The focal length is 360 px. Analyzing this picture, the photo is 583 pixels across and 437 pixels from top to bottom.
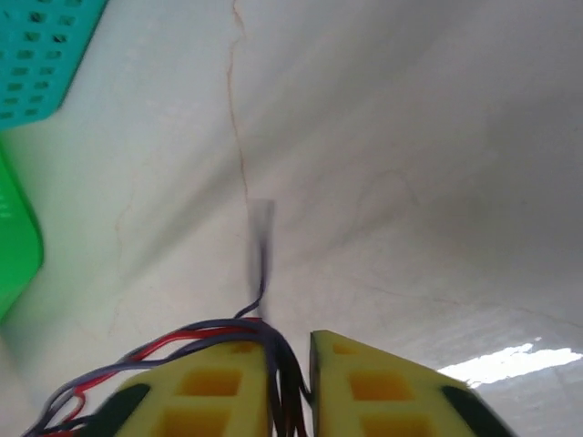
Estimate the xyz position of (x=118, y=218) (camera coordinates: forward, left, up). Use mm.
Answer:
(210, 101, 0)

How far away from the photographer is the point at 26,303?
1.022ft

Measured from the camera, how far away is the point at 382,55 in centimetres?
11.4

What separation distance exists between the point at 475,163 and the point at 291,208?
0.067 metres

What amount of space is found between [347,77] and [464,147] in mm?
45

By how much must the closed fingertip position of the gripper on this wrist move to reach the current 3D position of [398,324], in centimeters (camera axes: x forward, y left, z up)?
(3.4, -3.8, -0.5)

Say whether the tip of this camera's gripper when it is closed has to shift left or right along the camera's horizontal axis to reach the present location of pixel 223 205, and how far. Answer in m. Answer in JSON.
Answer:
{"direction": "left", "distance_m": 0.031}

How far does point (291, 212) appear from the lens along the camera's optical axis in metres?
0.144

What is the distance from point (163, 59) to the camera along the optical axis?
0.166 m

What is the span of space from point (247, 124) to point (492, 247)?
0.100m

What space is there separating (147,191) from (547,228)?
0.175 m

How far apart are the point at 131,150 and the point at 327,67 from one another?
0.393 ft

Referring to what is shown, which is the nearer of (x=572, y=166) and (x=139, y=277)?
(x=572, y=166)

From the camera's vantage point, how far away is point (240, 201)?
15.7cm

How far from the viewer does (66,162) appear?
0.230 meters

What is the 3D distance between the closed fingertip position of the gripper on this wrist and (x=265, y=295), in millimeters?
67

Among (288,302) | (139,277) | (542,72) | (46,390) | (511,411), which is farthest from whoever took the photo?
(46,390)

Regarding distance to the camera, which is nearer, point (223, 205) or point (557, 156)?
point (557, 156)

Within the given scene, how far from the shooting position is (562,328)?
0.333ft

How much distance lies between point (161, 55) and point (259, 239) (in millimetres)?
98

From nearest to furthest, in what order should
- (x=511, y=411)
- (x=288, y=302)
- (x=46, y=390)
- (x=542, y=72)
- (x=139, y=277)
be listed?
(x=542, y=72), (x=511, y=411), (x=288, y=302), (x=139, y=277), (x=46, y=390)

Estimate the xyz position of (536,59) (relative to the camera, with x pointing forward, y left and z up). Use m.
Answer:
(0.093, -0.065, 0.042)

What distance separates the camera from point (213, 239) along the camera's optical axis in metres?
0.171

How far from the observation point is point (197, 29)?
0.152m

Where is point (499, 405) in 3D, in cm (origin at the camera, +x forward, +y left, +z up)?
(11.5, -6.8, -6.1)

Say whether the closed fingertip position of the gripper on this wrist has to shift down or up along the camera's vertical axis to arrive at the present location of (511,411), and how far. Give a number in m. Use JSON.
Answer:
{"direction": "down", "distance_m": 0.028}

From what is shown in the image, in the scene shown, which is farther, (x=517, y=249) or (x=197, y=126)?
(x=197, y=126)
